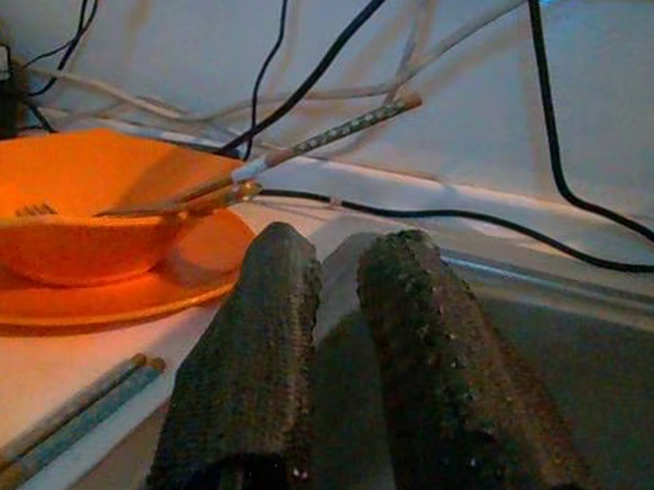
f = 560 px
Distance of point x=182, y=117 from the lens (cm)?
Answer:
53.5 centimeters
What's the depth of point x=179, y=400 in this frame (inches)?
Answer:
2.7 inches
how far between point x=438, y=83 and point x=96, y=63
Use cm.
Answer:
36.2 centimeters
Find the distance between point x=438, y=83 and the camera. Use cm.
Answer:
43.6 centimeters
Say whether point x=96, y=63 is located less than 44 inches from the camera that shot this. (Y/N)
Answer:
Y
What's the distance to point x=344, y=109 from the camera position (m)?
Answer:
0.472 meters
